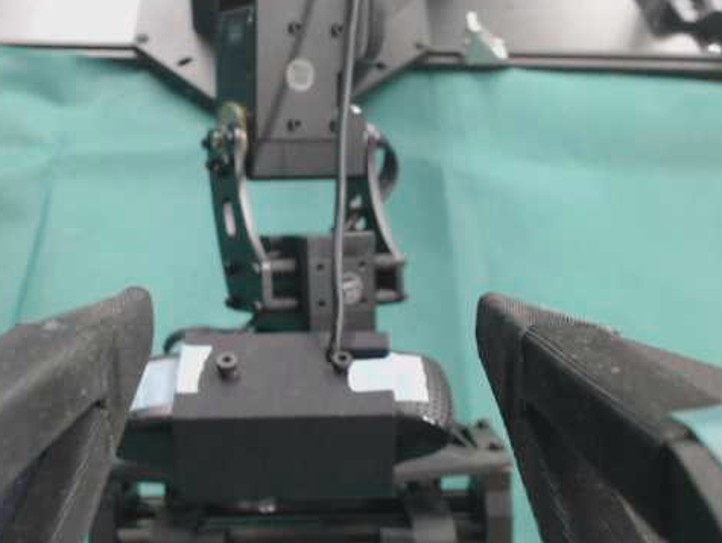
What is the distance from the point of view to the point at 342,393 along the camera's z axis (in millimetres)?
253

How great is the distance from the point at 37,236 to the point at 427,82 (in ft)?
0.89

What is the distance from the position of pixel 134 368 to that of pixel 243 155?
0.16m

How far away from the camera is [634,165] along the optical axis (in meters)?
0.62

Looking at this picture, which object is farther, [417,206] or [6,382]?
[417,206]

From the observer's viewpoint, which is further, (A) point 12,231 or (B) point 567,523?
(A) point 12,231

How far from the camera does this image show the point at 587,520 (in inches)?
5.19

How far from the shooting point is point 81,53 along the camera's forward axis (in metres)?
0.64

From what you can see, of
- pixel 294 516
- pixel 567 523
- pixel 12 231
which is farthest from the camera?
pixel 12 231

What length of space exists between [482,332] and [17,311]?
0.40 metres

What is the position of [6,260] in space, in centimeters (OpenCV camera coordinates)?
(-19.9, -0.6, 53.3)

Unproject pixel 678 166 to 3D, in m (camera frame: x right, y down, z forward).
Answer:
(0.199, -0.066, 0.618)

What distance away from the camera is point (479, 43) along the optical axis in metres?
0.65

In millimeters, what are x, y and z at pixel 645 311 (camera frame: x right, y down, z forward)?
(157, 22, 546)

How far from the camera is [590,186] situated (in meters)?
0.60

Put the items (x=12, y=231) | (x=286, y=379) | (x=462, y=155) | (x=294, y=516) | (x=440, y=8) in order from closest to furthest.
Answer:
(x=286, y=379) < (x=294, y=516) < (x=12, y=231) < (x=462, y=155) < (x=440, y=8)

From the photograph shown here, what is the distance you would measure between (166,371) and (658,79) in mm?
500

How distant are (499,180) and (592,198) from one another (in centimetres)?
5.7

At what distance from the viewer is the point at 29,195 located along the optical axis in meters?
0.56

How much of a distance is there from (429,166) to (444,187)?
0.064ft

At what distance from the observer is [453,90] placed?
644 millimetres

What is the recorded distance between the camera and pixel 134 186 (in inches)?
22.60
